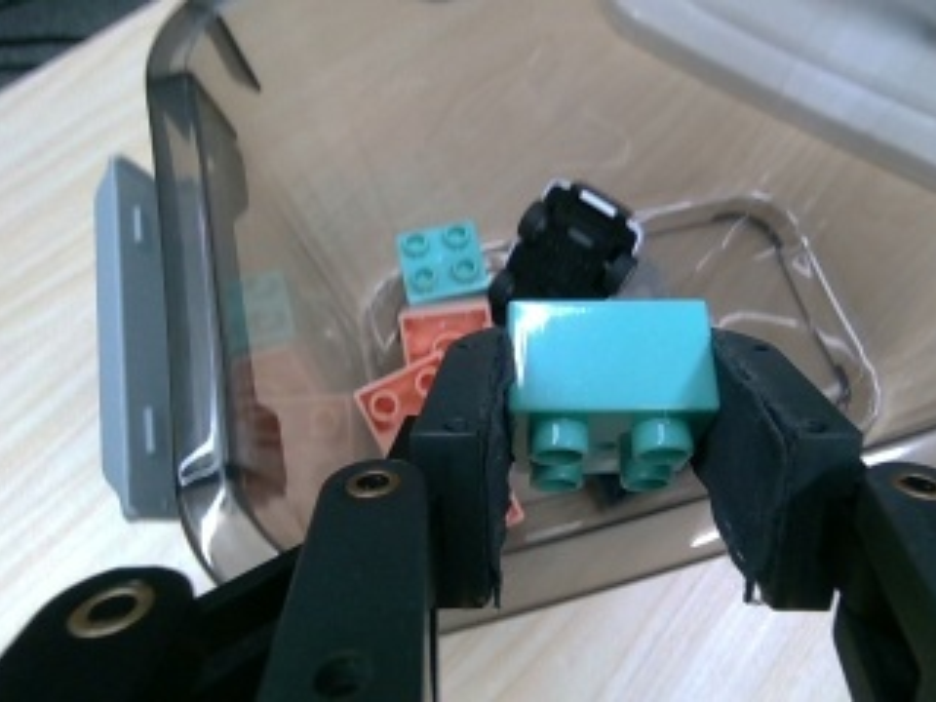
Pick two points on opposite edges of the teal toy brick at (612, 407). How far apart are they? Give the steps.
Actual size ~ 3.1 cm
Edge pixels: (612, 302), (612, 472)
Apparent size = 472 - 302 = 170 px
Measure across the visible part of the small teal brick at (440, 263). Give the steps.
Actual size ~ 3.1 cm
Edge pixels: (401, 271), (482, 255)
Apparent size = sqrt((482 - 401)**2 + (271 - 255)**2) = 83 px
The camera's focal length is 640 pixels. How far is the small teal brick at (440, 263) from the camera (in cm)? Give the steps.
Depth = focal length * actual size / apparent size = 640 * 3.1 / 83 = 23.9 cm
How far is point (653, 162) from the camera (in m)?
0.300
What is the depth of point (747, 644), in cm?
22.3
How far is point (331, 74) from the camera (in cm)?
31.3
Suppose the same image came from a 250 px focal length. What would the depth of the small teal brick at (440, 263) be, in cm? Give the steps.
Depth = focal length * actual size / apparent size = 250 * 3.1 / 83 = 9.3 cm
